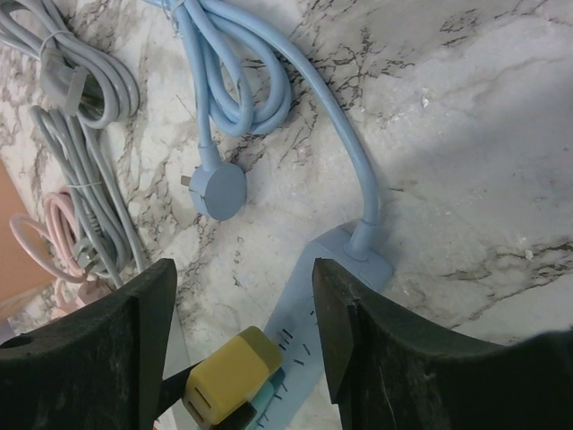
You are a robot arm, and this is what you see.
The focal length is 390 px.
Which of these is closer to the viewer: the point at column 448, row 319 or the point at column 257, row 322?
point at column 448, row 319
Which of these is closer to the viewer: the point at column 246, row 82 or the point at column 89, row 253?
point at column 246, row 82
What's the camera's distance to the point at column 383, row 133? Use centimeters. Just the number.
19.0
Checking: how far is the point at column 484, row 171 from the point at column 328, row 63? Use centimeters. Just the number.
8.9
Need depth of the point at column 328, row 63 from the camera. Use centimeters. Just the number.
19.5
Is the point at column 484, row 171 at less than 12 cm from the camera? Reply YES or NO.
NO.
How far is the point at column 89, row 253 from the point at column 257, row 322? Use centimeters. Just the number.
16.5
